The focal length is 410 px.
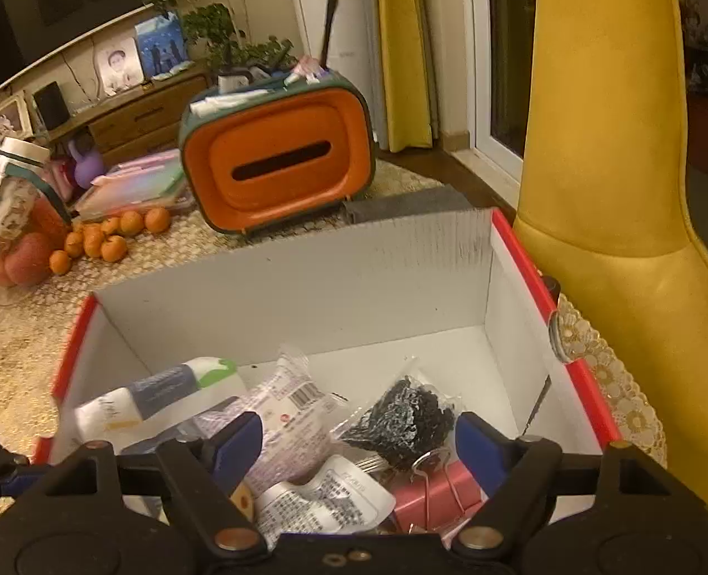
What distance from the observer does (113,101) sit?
1.367 meters

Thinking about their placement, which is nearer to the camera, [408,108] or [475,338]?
[475,338]

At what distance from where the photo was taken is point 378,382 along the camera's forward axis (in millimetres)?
284

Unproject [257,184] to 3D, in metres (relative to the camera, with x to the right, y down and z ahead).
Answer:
(-0.094, -0.102, 0.392)

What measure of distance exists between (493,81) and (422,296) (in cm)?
126.5

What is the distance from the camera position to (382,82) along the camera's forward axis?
1.343 m

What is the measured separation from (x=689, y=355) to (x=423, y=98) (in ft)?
4.353

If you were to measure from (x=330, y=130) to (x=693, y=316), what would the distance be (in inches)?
15.01

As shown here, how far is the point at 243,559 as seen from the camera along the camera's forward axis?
4.9 centimetres

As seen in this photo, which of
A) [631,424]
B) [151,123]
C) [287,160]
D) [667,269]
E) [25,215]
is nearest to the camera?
[631,424]

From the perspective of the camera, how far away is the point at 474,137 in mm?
1425

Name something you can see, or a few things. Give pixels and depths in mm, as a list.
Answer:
- purple packet (287,416): 214 mm
- printed white sachet (325,505): 177 mm
- jar (17,194): 410 mm
- yellow chair (620,221): 301 mm
- pink binder clip (437,494): 194 mm

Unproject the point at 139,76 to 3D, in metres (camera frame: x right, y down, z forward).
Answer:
(-0.934, -0.944, 1.471)

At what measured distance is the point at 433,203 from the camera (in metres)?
0.418

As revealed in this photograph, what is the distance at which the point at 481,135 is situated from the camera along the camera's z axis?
1389 millimetres

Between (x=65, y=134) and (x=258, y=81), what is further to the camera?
(x=65, y=134)

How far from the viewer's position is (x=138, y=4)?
123.5cm

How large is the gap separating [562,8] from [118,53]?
6.021ft
